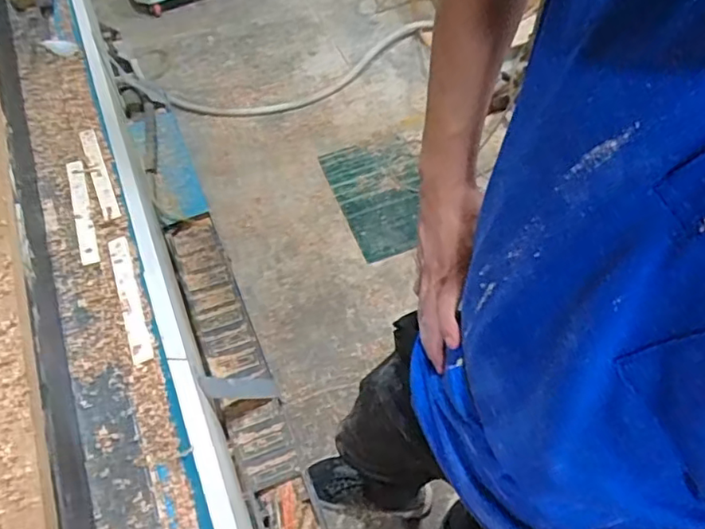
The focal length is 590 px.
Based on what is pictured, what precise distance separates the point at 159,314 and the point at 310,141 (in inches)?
36.87

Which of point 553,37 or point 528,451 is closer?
point 553,37

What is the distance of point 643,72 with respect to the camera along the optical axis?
248mm

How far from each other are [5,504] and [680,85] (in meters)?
0.591

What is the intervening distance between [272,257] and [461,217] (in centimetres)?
129.1

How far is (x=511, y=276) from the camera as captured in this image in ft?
1.226

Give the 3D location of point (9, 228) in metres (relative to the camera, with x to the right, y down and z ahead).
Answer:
(-0.412, -0.044, 0.698)

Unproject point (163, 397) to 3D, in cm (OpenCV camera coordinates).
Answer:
(-23.2, 16.3, 71.6)

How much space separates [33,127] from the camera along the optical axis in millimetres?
1004

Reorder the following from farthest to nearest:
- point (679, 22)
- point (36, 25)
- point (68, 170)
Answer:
point (36, 25) > point (68, 170) > point (679, 22)

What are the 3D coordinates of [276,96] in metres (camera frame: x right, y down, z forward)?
(-0.290, -0.638, 2.223)

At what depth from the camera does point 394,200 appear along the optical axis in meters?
1.913

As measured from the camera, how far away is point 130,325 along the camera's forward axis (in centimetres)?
76.0

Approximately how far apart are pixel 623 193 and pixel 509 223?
0.104 metres

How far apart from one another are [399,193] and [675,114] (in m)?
1.696

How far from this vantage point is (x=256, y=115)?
218.9 cm

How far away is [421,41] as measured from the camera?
2341mm

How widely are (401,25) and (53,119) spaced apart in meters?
1.651

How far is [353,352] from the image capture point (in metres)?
1.627

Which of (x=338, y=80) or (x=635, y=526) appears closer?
(x=635, y=526)

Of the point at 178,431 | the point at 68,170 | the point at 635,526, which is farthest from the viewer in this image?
the point at 68,170

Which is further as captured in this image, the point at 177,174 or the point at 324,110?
the point at 324,110

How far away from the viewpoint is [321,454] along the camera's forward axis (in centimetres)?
148.0
